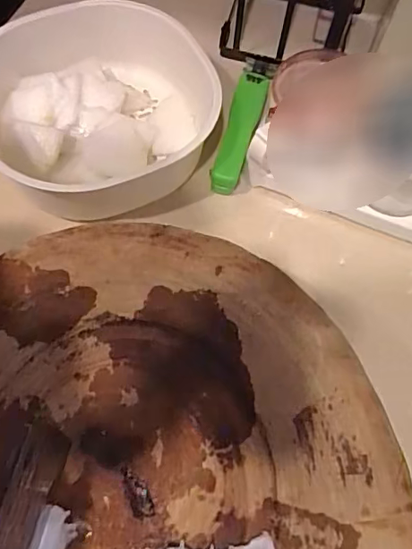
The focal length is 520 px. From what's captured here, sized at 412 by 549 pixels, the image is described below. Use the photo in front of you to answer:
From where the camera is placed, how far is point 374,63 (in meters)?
0.435

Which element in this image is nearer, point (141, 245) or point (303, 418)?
point (303, 418)

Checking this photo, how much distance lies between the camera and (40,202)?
464 millimetres

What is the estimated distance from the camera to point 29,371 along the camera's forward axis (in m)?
0.333

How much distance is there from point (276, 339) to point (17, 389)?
167 mm

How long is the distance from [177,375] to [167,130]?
0.857 ft

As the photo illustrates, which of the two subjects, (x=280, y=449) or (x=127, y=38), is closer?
(x=280, y=449)

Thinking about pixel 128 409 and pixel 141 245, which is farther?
pixel 141 245

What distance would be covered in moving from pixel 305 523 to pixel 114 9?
453mm

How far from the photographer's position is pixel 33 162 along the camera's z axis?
47.2 centimetres

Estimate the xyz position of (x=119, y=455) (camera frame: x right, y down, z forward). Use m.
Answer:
(-0.051, 0.105, 0.318)

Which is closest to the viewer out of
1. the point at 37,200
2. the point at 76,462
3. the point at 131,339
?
the point at 76,462

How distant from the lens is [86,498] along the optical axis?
0.309 metres

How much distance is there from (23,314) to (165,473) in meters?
0.136

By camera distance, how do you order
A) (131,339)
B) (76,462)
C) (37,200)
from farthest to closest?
(37,200)
(131,339)
(76,462)

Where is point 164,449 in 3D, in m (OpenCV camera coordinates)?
(-0.025, 0.102, 0.321)

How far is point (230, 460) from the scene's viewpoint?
32.1cm

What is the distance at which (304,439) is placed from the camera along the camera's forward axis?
32.8 cm

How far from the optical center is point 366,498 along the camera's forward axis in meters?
0.318

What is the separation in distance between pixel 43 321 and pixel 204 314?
10.7cm

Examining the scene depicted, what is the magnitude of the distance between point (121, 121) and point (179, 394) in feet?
0.923

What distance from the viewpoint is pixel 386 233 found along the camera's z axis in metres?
0.475

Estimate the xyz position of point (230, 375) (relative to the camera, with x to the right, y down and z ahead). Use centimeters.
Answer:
(1.5, 6.4, 34.0)
